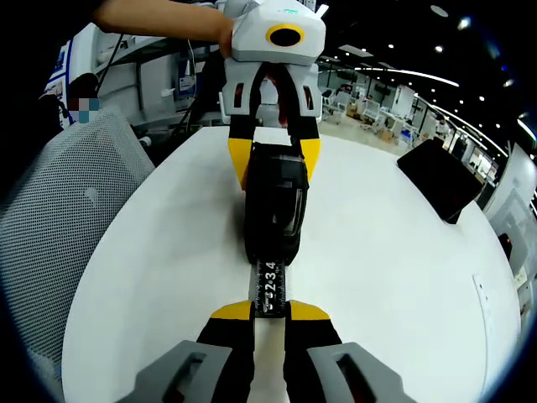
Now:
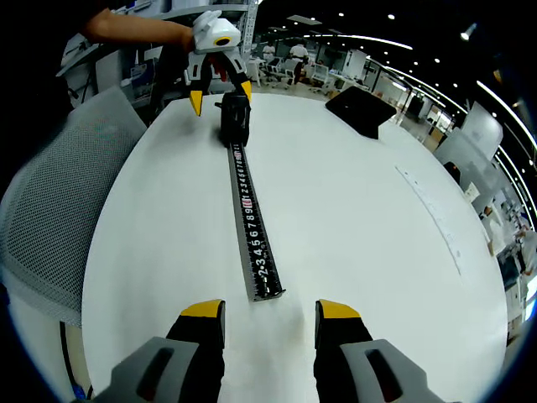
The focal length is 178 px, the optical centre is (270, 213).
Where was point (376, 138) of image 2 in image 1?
[454, 222]
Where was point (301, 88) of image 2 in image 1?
[352, 124]
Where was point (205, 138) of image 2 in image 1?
[218, 228]
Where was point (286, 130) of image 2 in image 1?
[357, 222]
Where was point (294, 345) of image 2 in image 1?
out of view
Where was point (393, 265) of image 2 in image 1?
out of view
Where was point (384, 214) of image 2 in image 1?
out of view
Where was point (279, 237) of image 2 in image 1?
out of view
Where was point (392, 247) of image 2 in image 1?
out of view
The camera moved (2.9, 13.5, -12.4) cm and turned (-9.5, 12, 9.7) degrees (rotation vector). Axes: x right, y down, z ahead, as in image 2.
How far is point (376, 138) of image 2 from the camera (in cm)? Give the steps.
Same point in image 1: (454, 222)
Lens distortion: too large to triangulate
Depth ~ 42.3 cm
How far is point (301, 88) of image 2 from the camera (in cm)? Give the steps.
Same point in image 1: (352, 124)
Lens distortion: too large to triangulate
Depth ~ 362.1 cm
